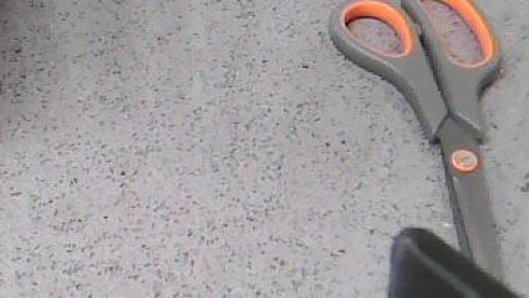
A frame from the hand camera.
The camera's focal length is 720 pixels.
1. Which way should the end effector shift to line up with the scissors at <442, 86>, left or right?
right
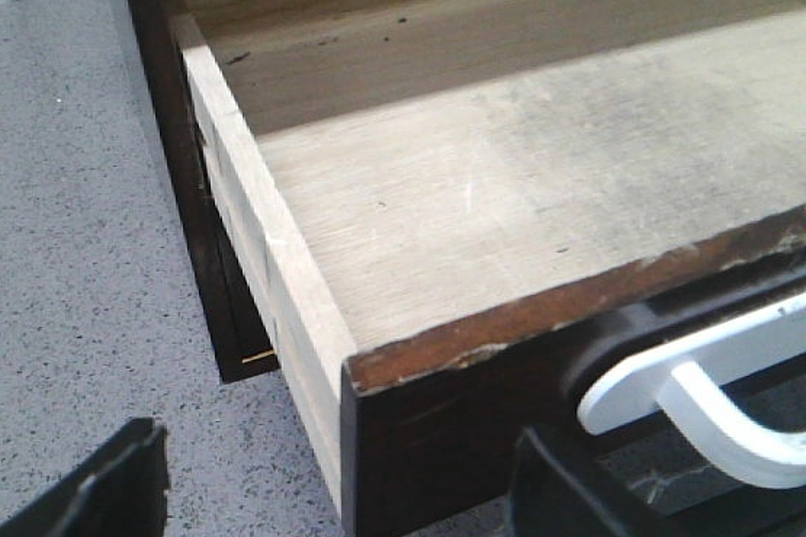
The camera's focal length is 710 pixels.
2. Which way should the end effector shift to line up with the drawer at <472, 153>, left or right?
right
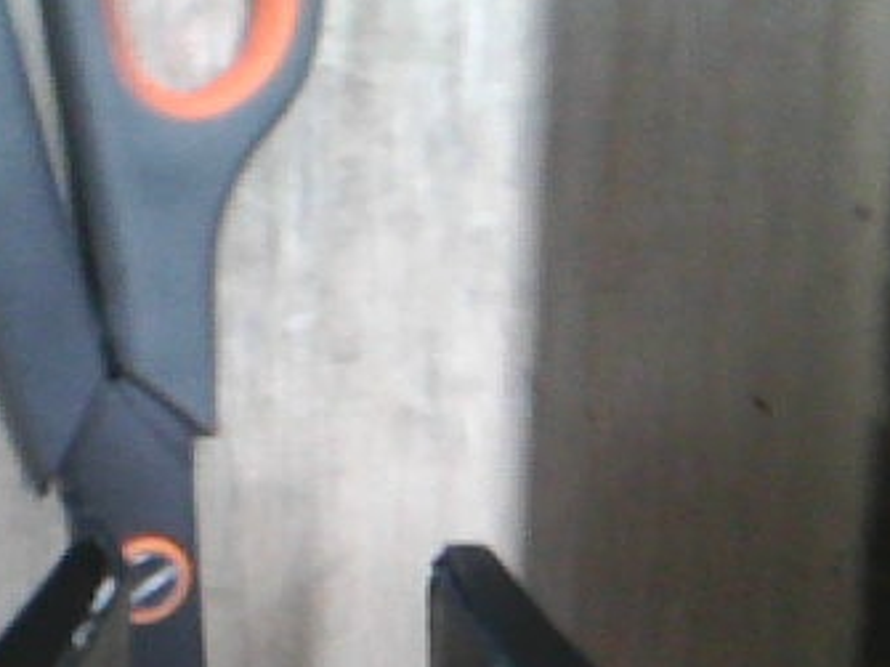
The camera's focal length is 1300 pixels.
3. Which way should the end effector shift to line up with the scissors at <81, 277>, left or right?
left
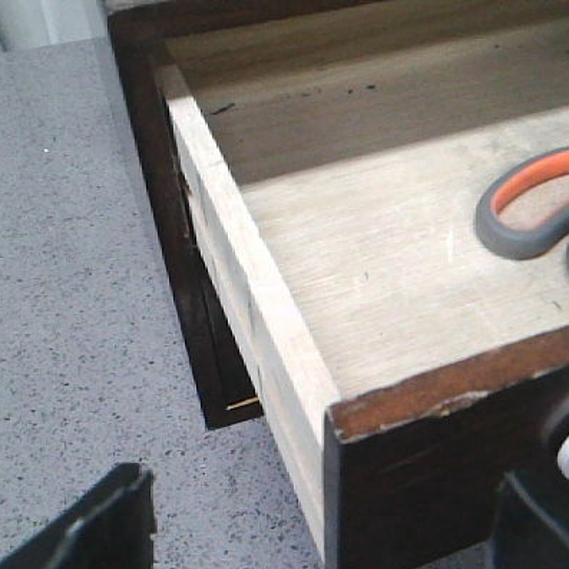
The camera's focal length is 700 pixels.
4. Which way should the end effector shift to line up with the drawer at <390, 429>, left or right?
right
